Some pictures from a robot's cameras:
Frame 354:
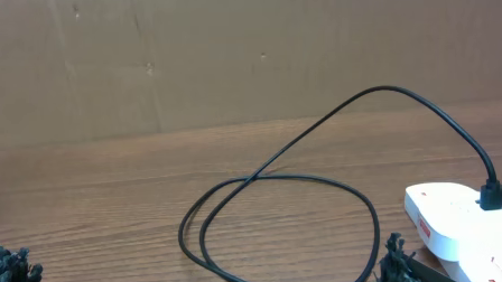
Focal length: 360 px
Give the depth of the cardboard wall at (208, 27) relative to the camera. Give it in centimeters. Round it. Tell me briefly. Depth: 57 centimeters.
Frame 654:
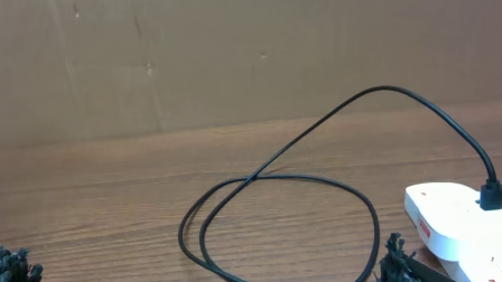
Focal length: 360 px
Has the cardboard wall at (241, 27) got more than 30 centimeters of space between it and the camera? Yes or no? Yes.
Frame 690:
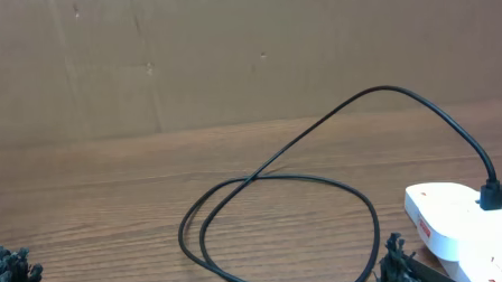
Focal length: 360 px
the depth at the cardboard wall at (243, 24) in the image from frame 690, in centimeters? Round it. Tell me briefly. That's 57 centimeters.
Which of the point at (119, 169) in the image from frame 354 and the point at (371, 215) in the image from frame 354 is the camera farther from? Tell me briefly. It's the point at (119, 169) in the image from frame 354.
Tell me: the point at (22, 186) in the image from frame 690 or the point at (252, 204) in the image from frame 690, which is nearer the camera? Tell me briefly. I'd say the point at (252, 204) in the image from frame 690.
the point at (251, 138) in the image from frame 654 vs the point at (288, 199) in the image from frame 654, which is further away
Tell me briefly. the point at (251, 138) in the image from frame 654
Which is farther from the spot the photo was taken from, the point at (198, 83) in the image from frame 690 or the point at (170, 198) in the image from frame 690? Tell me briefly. The point at (198, 83) in the image from frame 690, I'd say.
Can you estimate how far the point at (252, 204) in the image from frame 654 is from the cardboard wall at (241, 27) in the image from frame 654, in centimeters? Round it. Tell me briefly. It's about 29 centimeters.
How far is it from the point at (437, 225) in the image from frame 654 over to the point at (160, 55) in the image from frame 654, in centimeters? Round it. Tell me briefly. Approximately 46 centimeters.
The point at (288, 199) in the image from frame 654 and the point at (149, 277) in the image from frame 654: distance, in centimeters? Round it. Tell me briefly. Approximately 18 centimeters.
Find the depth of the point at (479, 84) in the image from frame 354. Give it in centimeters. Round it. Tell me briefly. 61 centimeters from the camera.
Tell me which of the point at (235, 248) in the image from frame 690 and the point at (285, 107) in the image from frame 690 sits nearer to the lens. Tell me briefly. The point at (235, 248) in the image from frame 690 is the nearer one.
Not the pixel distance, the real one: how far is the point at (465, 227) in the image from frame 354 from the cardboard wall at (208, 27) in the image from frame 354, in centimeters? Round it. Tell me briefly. About 44 centimeters.
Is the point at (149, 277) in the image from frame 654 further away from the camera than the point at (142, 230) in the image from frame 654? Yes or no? No.
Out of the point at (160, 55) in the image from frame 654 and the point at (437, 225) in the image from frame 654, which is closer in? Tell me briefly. I'd say the point at (437, 225) in the image from frame 654.
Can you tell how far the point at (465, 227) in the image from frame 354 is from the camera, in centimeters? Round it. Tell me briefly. 29 centimeters, roughly.
